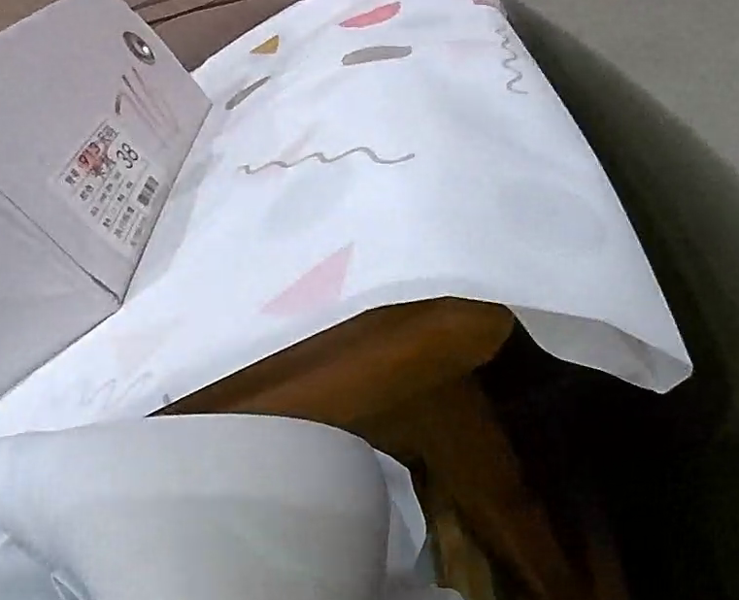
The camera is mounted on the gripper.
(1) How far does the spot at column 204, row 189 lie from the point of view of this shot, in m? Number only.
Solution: 0.243
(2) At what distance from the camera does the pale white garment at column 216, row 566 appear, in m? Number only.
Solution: 0.077
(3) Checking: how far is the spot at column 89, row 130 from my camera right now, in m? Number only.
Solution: 0.234
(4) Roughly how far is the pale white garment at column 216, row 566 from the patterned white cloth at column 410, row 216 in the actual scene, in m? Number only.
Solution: 0.095
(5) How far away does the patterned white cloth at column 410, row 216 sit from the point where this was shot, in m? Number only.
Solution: 0.145
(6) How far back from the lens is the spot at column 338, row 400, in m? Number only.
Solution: 0.140
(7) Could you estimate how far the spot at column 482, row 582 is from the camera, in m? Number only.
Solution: 0.245
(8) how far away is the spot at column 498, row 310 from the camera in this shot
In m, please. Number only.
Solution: 0.136
